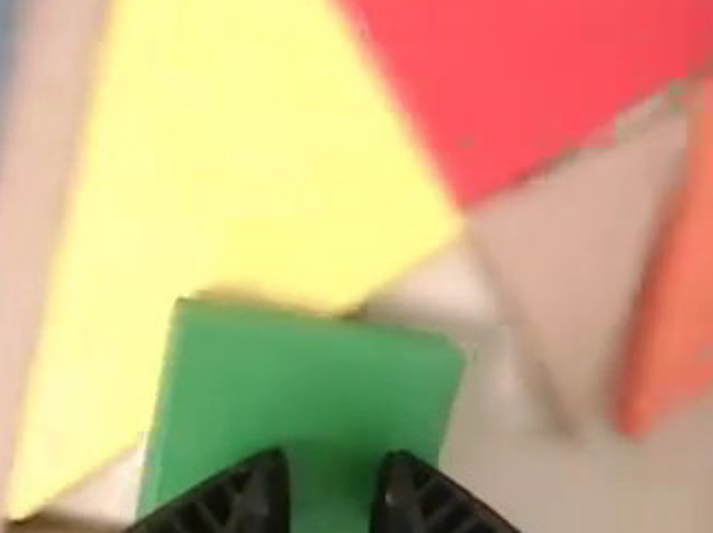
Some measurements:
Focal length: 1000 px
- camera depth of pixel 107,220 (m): 0.133
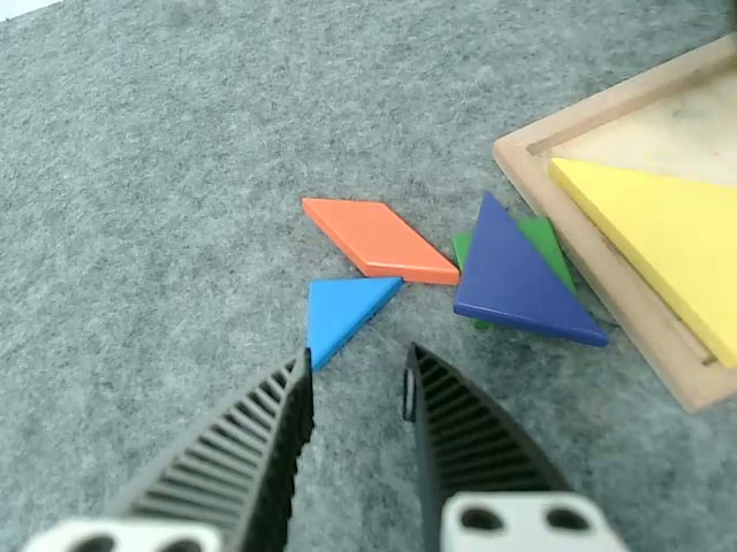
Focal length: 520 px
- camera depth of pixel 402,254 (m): 0.183
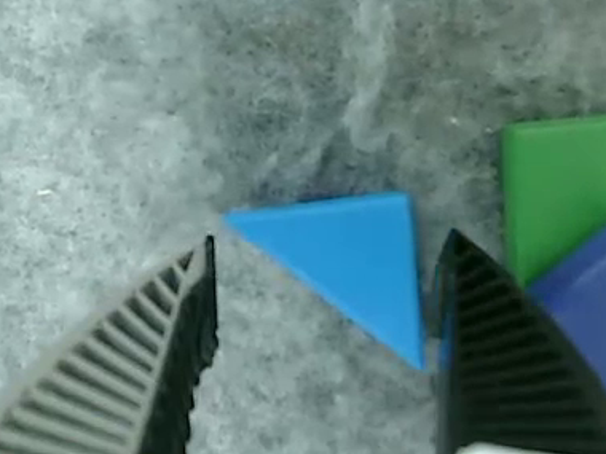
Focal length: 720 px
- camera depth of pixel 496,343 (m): 0.102
